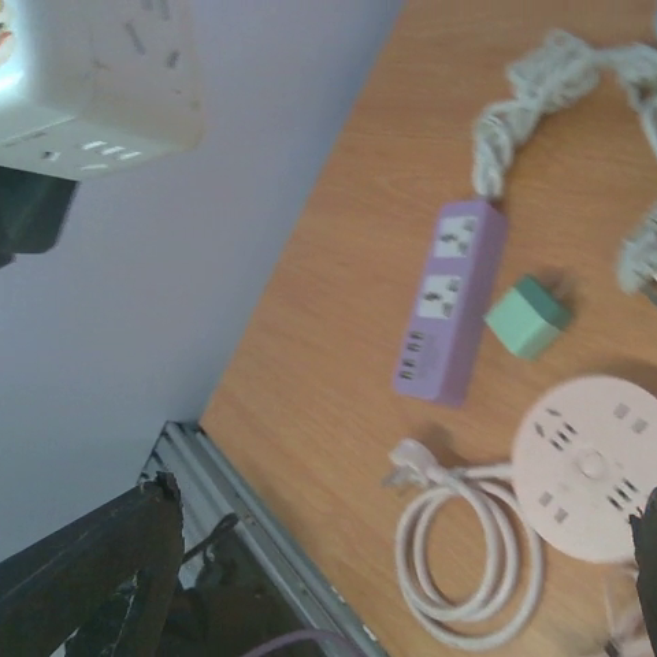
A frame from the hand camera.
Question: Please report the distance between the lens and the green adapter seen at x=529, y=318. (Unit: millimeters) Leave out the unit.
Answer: 355

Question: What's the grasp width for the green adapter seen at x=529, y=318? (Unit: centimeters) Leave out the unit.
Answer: 4.7

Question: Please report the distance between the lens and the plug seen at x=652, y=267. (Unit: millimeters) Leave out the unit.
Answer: 308

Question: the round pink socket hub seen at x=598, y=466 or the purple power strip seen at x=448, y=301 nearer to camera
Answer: round pink socket hub

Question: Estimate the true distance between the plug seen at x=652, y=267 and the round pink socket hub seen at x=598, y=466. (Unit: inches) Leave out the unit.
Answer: 4.6

